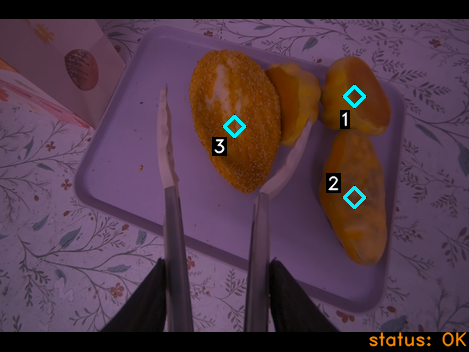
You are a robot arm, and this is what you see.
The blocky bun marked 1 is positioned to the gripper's right.
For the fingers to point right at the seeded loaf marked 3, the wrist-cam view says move up.
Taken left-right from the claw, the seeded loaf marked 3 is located 0.016 m right.
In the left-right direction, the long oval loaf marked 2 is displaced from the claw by 0.138 m right.
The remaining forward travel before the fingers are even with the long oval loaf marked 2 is 0.084 m.
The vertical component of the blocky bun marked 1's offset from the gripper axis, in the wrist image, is 0.069 m up.
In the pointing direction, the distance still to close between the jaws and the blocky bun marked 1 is 0.131 m.
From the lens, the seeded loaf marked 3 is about 0.172 m away.
